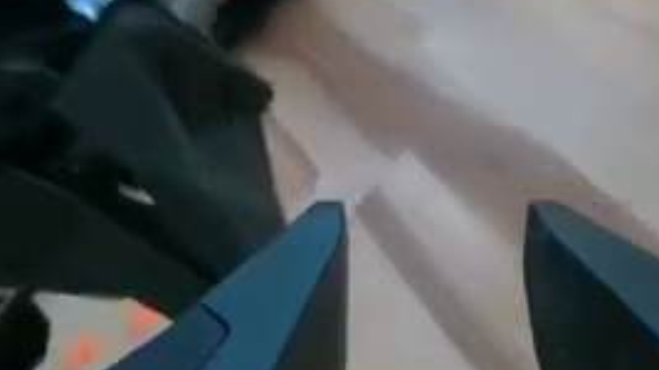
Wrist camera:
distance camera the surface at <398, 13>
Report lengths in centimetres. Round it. 46 cm
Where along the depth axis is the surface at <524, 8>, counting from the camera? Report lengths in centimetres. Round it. 39 cm
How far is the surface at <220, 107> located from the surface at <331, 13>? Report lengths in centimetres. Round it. 32 cm
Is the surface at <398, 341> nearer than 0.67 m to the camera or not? yes
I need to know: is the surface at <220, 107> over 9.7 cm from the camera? yes
